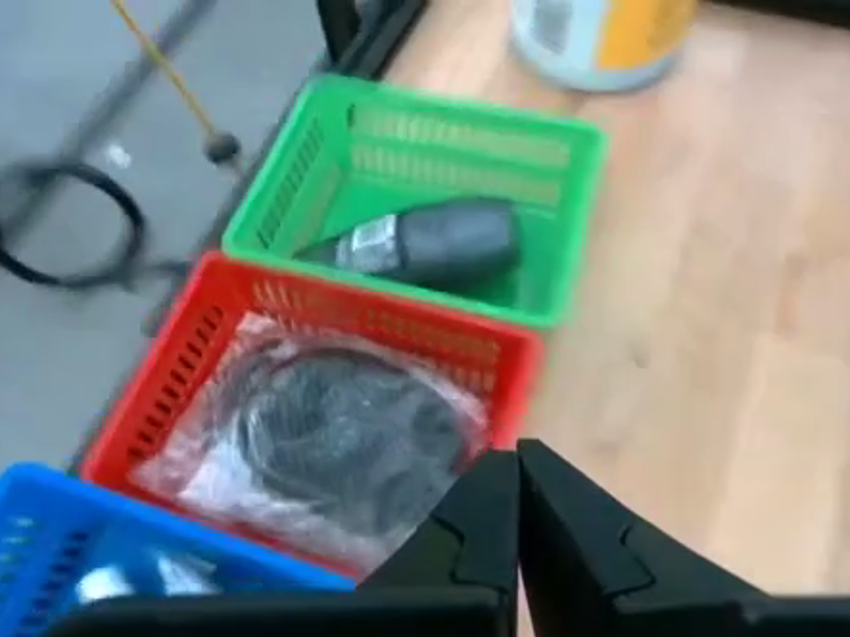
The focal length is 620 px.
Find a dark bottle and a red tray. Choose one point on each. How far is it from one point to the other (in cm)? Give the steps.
Dark bottle: pixel (430, 244), depth ~ 28.0 cm
Red tray: pixel (208, 346), depth ~ 27.1 cm
Gap across the image ~ 10.7 cm
Depth gap = 28.0 - 27.1 = 0.9 cm
Distance = sqrt(gap across the image**2 + depth gap**2) = sqrt(10.7**2 + 0.9**2) = 10.7 cm
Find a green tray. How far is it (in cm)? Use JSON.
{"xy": [407, 133], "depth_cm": 31.9}
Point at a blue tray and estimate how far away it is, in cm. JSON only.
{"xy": [16, 557], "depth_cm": 23.8}
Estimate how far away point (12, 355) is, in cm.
122.0
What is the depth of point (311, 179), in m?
0.313
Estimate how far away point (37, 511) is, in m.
0.240
